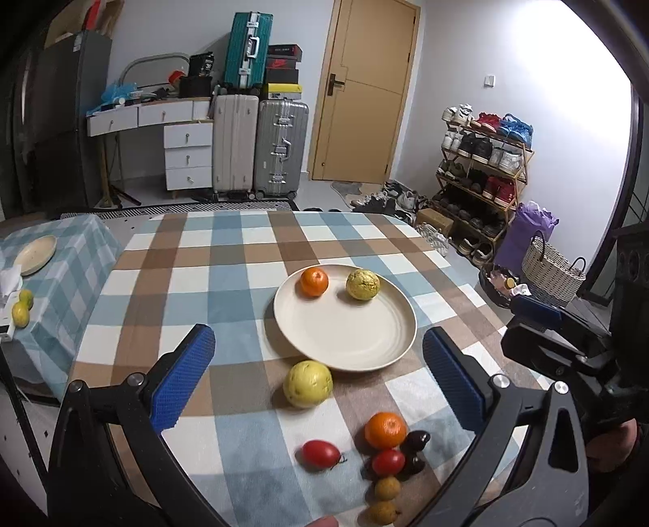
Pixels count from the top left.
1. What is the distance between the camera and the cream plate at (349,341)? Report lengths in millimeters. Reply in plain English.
The z-distance from the camera to the cream plate at (349,341) is 389 mm.
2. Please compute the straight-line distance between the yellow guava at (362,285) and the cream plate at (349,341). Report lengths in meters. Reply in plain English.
The real-world distance between the yellow guava at (362,285) and the cream plate at (349,341) is approximately 0.110 m.
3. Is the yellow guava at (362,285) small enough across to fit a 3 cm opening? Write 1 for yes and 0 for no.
0
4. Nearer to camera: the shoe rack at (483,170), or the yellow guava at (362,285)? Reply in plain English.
In this photo, of the shoe rack at (483,170) and the yellow guava at (362,285), the one closer to the camera is the yellow guava.
